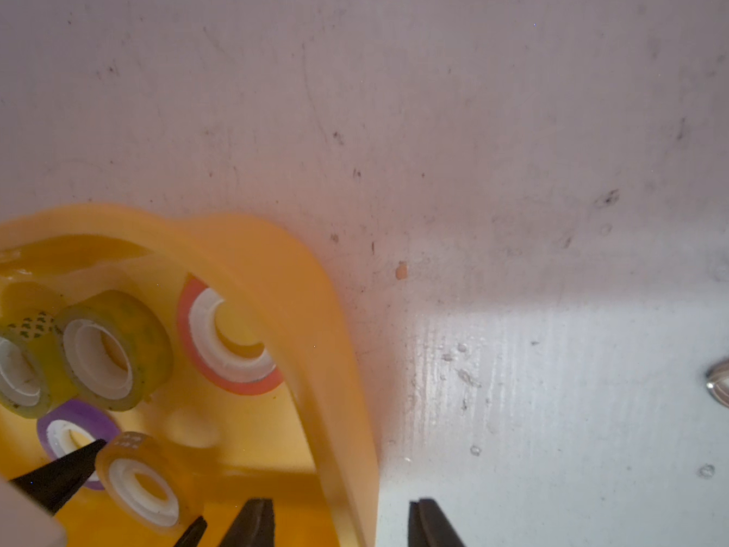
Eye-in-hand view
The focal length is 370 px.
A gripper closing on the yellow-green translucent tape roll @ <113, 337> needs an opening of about 5 centimeters.
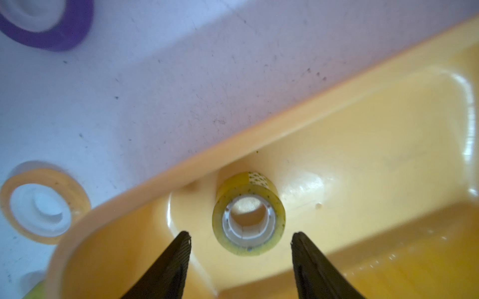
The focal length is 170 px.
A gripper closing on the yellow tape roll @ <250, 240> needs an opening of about 5 centimeters.
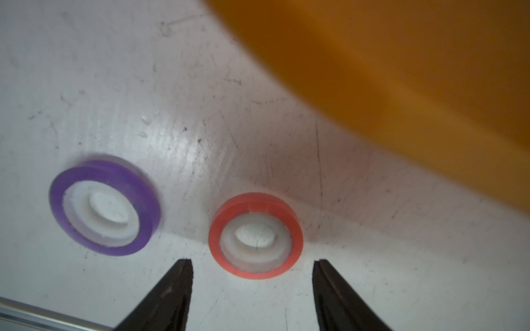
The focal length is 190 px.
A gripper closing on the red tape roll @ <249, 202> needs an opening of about 5 centimeters.
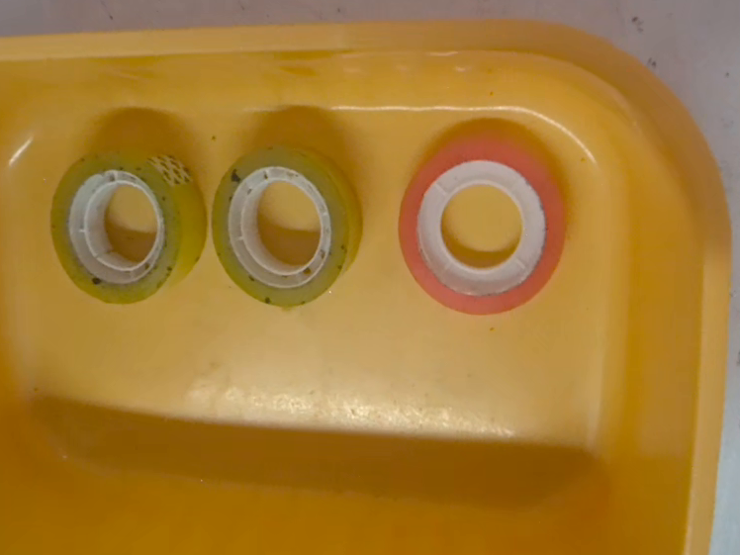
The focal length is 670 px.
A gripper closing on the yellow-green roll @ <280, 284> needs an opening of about 5 centimeters.
